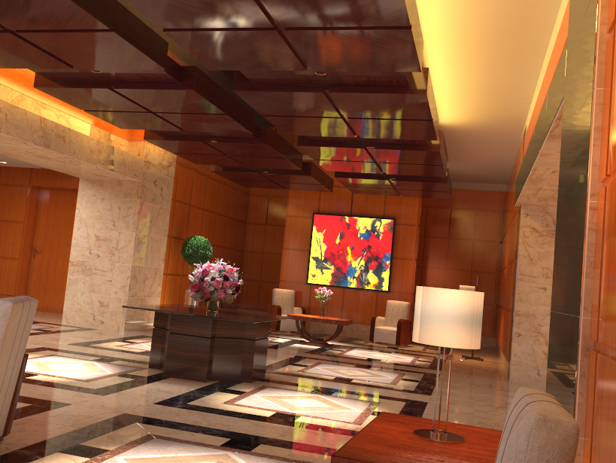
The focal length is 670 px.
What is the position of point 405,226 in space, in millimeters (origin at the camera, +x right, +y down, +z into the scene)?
(2264, -108, 15665)

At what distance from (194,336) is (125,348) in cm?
260

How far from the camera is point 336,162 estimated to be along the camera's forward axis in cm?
1139

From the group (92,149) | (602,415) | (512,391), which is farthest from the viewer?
(92,149)

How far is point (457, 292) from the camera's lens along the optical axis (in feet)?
10.6

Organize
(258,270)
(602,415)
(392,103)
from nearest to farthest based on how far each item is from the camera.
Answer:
(602,415)
(392,103)
(258,270)

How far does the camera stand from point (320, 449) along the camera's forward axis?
500 centimetres

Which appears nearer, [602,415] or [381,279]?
[602,415]

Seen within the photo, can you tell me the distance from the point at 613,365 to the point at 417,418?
1.26m

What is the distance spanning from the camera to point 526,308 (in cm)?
1040

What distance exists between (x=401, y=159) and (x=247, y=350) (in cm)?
442

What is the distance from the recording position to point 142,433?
4.94 meters

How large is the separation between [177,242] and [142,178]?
2.73m

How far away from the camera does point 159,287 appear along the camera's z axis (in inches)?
521

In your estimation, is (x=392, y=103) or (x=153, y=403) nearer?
(x=153, y=403)

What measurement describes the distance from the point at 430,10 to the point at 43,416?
17.6 ft

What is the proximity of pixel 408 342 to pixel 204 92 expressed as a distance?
8696mm

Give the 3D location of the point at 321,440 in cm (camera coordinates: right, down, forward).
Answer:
(11, 165, 532)

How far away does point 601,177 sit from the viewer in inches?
134

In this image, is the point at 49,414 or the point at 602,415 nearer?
the point at 602,415

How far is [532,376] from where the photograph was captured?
405 inches

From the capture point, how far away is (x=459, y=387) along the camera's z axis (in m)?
9.15

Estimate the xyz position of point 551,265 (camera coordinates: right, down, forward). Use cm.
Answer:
(374, 52, 1037)
